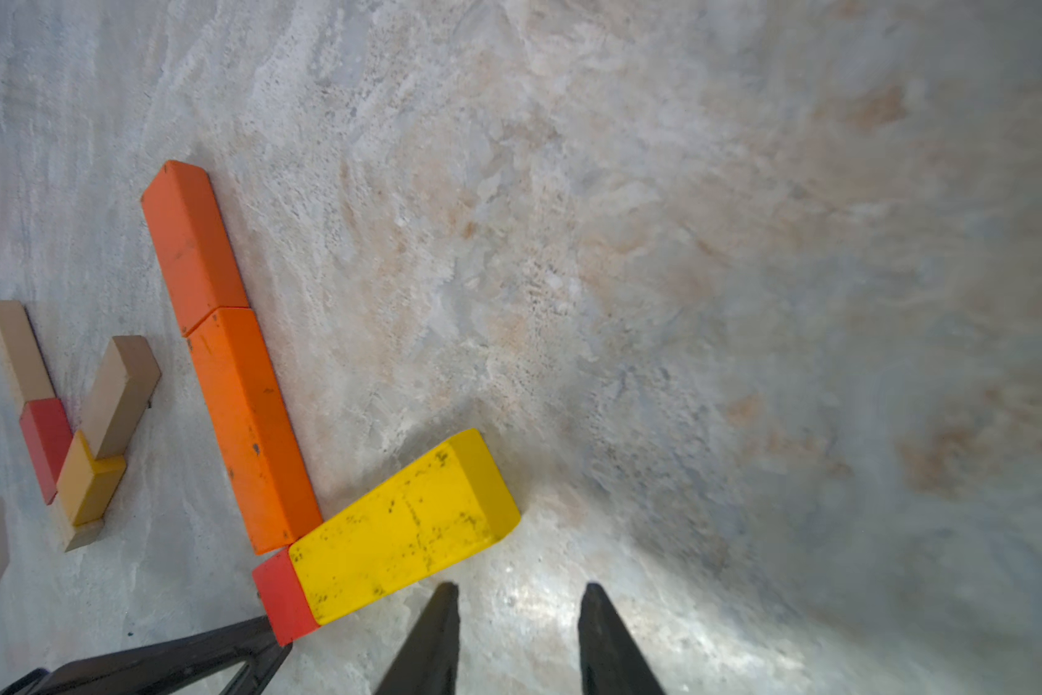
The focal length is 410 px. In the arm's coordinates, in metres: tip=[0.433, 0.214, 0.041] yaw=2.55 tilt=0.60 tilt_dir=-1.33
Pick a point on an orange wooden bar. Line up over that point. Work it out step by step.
Orange wooden bar: at (253, 429)
Spot straight below the gripper: (567, 554)
Error right in the image ≈ -0.120 m
Error up in the image ≈ 0.025 m
Image right, in the arm's axes = (cos(yaw), sin(yaw)) = (cos(2.55), sin(2.55)) = (-0.830, 0.558)
Image up, in the arm's axes = (-sin(yaw), cos(yaw)) = (-0.558, -0.830)
Move = error right * image right + error up * image up = -0.120 * (-0.830, 0.558) + 0.025 * (-0.558, -0.830) = (0.086, -0.088) m
Target = tip + move = (0.433, 0.214) + (0.086, -0.088) = (0.519, 0.126) m
Length of the move = sqrt(0.086^2 + (-0.088)^2) = 0.123 m
Lined up before moving (within 0.02 m)? 0.123 >= 0.02, so no
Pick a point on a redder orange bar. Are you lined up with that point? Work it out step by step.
Redder orange bar: at (195, 243)
Spot straight below the gripper: (567, 554)
Error right in the image ≈ -0.149 m
Error up in the image ≈ 0.091 m
Image right, in the arm's axes = (cos(yaw), sin(yaw)) = (cos(2.55), sin(2.55)) = (-0.830, 0.558)
Image up, in the arm's axes = (-sin(yaw), cos(yaw)) = (-0.558, -0.830)
Move = error right * image right + error up * image up = -0.149 * (-0.830, 0.558) + 0.091 * (-0.558, -0.830) = (0.073, -0.159) m
Target = tip + move = (0.433, 0.214) + (0.073, -0.159) = (0.506, 0.055) m
Length of the move = sqrt(0.073^2 + (-0.159)^2) = 0.175 m
Lined up (within 0.02 m)? 0.175 >= 0.02, so no
